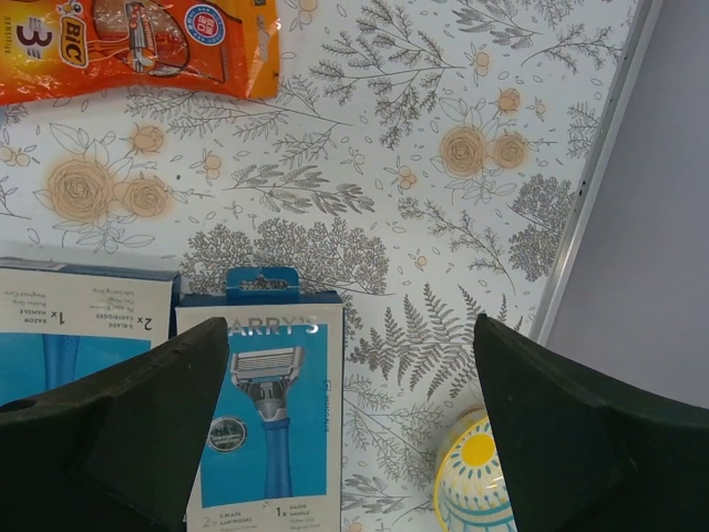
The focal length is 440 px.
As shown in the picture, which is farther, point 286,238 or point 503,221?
point 503,221

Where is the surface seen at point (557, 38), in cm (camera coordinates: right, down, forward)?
(16.4, -18.8, 34.8)

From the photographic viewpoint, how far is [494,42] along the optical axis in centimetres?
33.8

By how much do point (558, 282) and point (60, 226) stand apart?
39.5 centimetres

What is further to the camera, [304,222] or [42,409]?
[304,222]

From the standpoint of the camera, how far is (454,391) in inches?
14.90

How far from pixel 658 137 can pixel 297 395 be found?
36.6 cm

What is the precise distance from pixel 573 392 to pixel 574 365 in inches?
0.73

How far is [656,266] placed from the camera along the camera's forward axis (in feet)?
1.125

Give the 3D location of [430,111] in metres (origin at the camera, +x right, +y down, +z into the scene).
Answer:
(0.058, -0.123, 0.335)

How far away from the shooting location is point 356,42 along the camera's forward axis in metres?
0.315

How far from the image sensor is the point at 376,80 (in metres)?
0.322

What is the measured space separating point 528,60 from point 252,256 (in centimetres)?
26.9

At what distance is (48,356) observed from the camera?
0.892 feet

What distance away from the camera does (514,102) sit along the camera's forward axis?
349 millimetres

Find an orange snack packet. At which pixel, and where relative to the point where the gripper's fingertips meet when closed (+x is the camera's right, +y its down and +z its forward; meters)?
[133,45], offset (-0.133, -0.156, 0.113)

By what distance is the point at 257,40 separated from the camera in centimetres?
28.4

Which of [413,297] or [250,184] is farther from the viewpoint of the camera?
[413,297]
